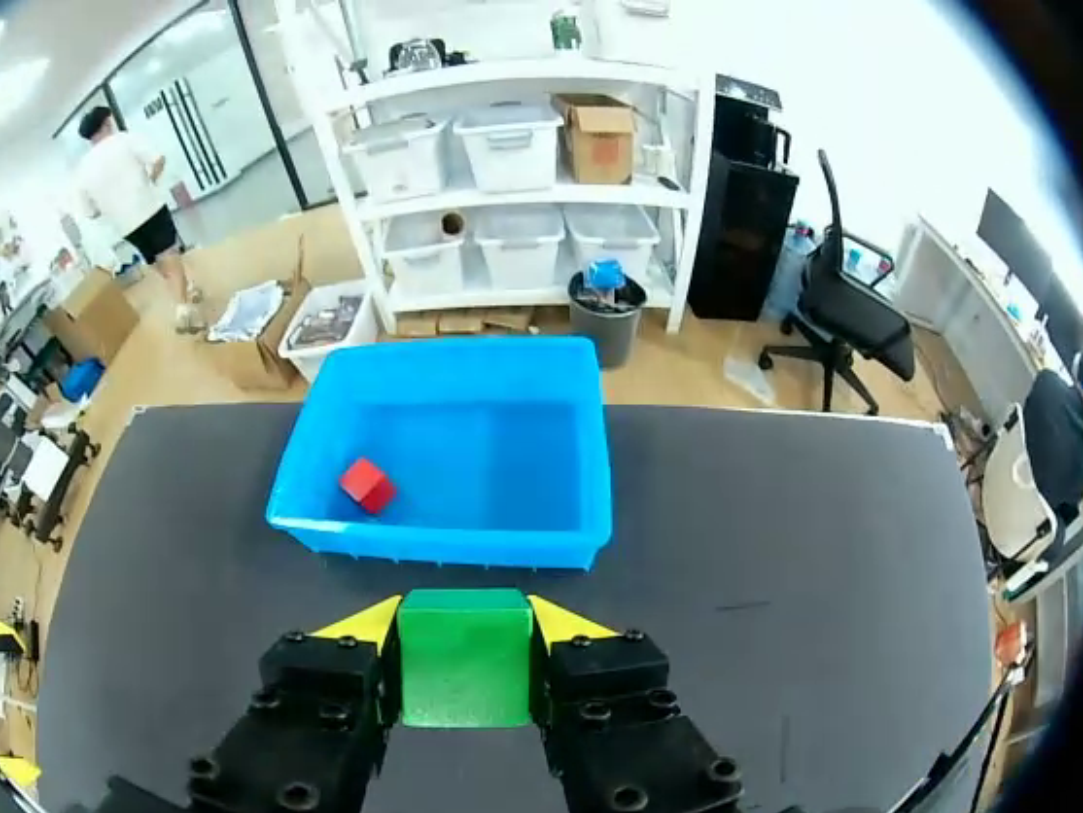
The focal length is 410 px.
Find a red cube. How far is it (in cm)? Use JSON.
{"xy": [366, 487], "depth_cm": 30.1}
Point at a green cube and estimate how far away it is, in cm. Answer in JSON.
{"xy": [463, 658], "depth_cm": 9.2}
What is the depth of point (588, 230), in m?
1.233
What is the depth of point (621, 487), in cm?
30.6
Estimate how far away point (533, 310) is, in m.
1.484
